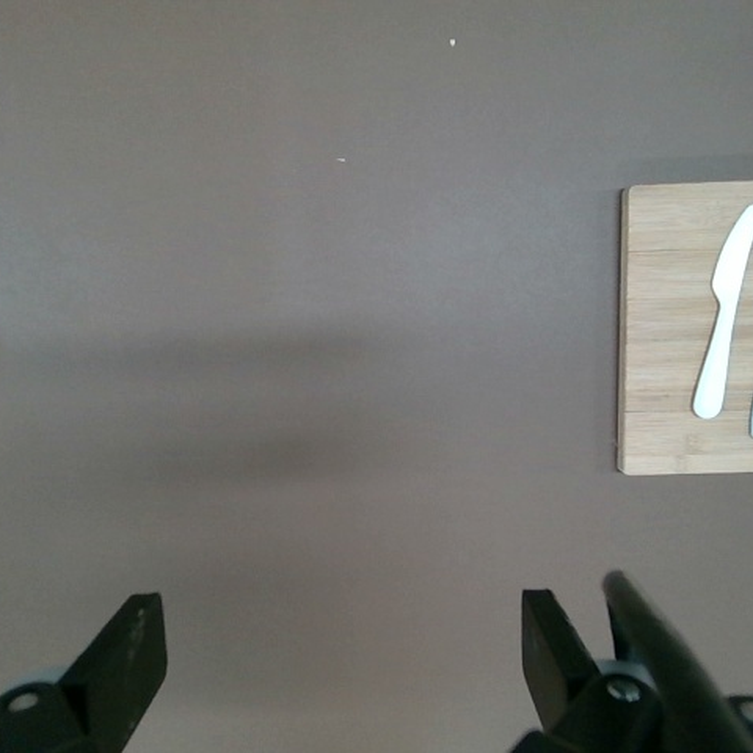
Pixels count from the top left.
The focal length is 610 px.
Sideways move to line up with the cutting board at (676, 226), please. Give it in cm. Round it.
right by 25
How far does the arm still need to advance before the fingertips are even with the cutting board, in cm? Round it. Leave out the unit.
34
Before grasping, in my camera's picture, do I need to go up or down to point straight at the cutting board?
up
